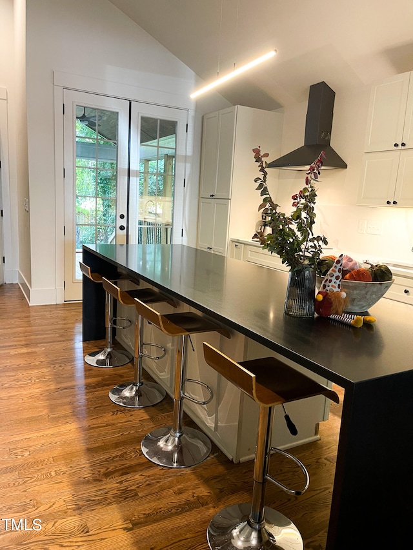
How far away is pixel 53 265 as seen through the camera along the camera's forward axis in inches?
195

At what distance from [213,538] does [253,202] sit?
13.6ft

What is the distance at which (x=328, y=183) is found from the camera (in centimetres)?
462

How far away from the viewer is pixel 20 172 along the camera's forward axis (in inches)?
213

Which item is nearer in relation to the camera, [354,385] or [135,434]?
[354,385]

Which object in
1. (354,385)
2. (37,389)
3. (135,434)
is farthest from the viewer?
(37,389)

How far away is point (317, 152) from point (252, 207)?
45.0 inches

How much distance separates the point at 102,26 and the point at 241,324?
4647mm

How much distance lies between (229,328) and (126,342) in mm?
1776

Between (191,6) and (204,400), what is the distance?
3.90 metres

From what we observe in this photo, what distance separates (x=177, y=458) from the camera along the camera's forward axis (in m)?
2.15

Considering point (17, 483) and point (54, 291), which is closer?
point (17, 483)

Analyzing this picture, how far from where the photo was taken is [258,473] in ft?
5.15

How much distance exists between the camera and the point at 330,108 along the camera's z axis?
4387 millimetres

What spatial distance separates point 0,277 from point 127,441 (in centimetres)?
443

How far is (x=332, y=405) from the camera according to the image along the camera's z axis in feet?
9.41

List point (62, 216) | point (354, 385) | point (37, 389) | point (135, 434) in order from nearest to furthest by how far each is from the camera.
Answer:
point (354, 385)
point (135, 434)
point (37, 389)
point (62, 216)

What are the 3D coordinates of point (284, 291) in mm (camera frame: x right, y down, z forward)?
(407, 87, 2174)

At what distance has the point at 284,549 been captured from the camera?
5.21 ft

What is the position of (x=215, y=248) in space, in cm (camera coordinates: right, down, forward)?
(12, -34, 545)

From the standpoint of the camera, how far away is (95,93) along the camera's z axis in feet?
15.9

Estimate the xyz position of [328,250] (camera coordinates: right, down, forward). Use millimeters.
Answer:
(1309, -262, 4480)

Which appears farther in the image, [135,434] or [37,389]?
[37,389]
